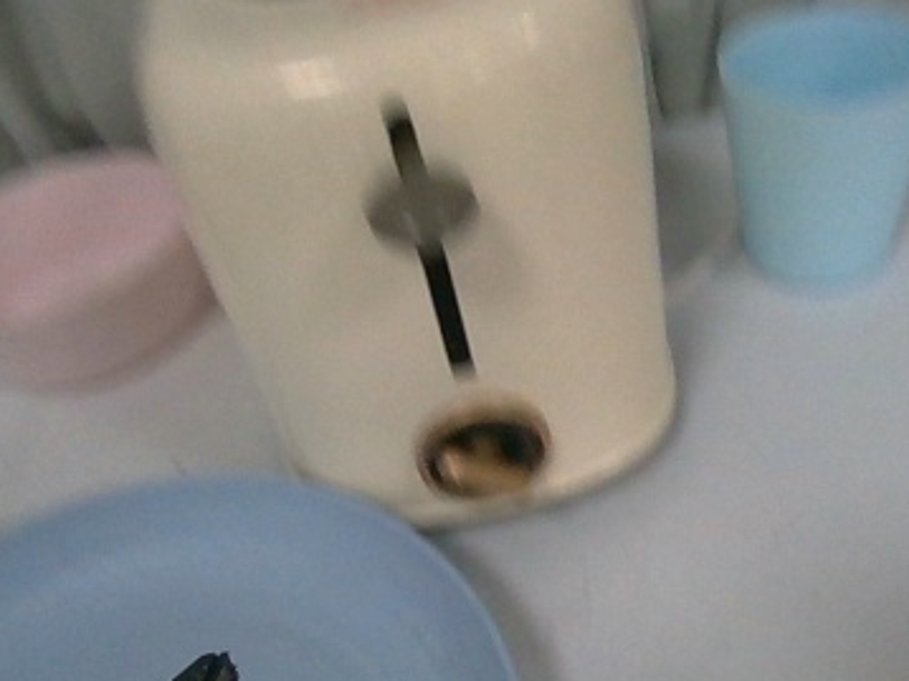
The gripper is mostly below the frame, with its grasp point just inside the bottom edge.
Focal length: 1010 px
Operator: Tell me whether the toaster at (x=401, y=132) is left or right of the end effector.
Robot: Confirmed: left.
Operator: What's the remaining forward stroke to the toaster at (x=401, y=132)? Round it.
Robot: Around 0.17m to go.
